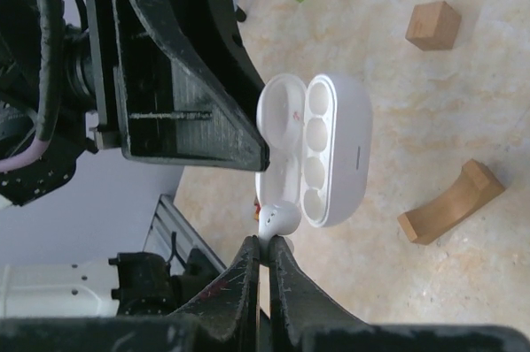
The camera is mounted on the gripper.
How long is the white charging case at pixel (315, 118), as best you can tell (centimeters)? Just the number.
6.4
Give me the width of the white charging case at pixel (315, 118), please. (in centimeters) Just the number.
4.2
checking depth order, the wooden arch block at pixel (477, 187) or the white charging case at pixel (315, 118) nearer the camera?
white charging case
